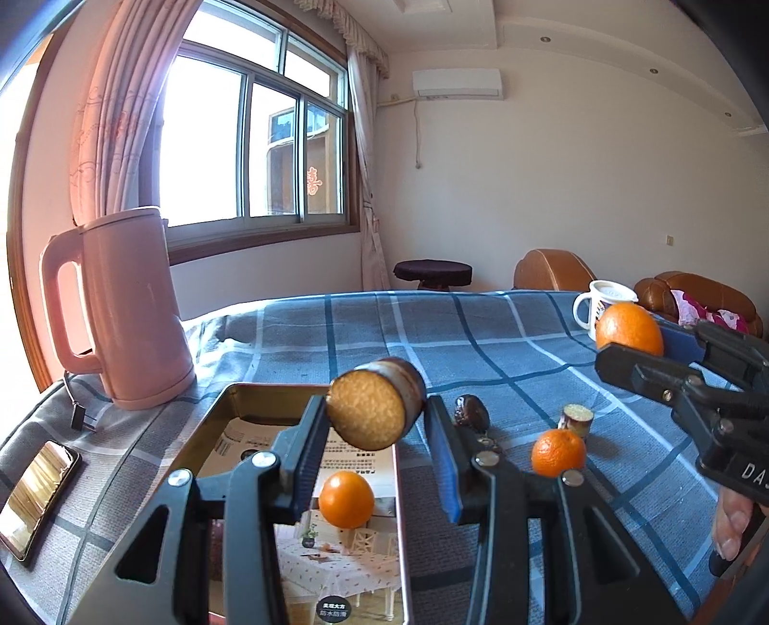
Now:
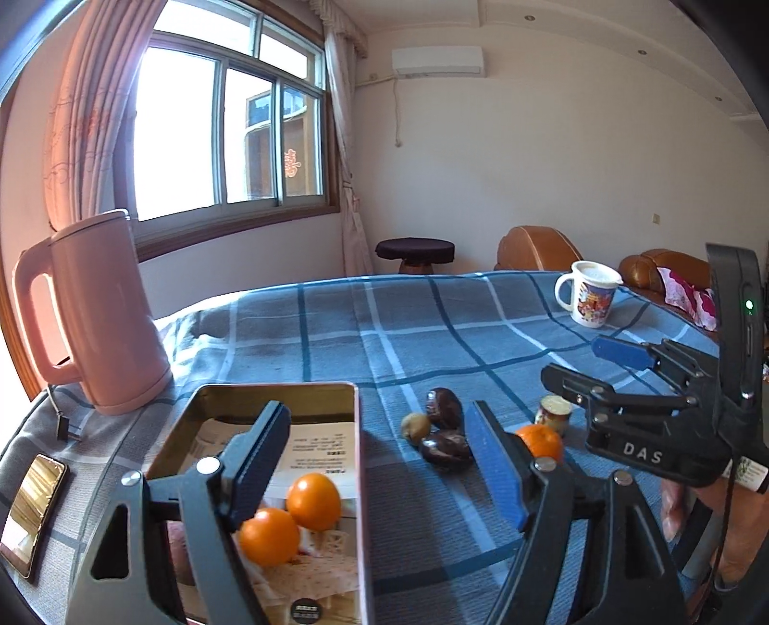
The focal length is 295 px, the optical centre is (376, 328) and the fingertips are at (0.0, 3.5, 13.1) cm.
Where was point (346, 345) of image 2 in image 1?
[372, 355]
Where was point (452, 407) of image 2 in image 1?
[479, 412]
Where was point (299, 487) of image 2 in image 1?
[331, 486]
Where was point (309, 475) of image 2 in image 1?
[342, 474]
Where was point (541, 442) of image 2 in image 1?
[565, 445]
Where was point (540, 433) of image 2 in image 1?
[564, 436]
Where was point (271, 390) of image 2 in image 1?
[302, 391]
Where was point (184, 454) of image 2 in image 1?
[209, 450]
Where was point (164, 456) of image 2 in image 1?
[187, 452]
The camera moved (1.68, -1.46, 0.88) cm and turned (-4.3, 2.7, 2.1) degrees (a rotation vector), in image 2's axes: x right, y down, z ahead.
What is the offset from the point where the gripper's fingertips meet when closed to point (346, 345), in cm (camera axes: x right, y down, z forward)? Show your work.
In image 1: (372, 355)
Lens distortion: small
With the camera's turn undone = (372, 355) rotated by (4.3, -2.7, -2.1) degrees = (359, 333)
Disparity in x = 359 - 346 = 13 px
Pixels from centre = 359 - 376 = -17 px
Depth = (focal length * move right - pixels from centre * move ahead) / disparity = (295 * 1.68 - (-17) * 0.88) / 13 = (495.6 - (-14.96)) / 13 = 510.56 / 13 = 39.3 cm
Right of the camera = (x - centre x) * depth / focal length = (346 - 376) * 39.3 / 295 = -4.0 cm
Down from the camera = (y - centre y) * depth / focal length = (345 - 328) * 39.3 / 295 = 2.3 cm
From the fingertips = (right, down, depth) - fingertips = (-4.0, 2.3, 39.3) - (0.0, 3.5, 13.1) = (-4.0, -1.2, 26.2) cm
Between the fingers? no
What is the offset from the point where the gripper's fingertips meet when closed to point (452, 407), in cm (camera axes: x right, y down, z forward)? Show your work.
In image 1: (479, 412)
Lens distortion: too large to triangulate
Depth by eye ~ 24.2 cm
Right of the camera ~ 6.6 cm
Down from the camera ~ 6.8 cm
From the fingertips = (right, down, depth) - fingertips = (6.6, 6.8, 24.2) - (0.0, 3.5, 13.1) = (6.6, 3.3, 11.1) cm
Between the fingers? no
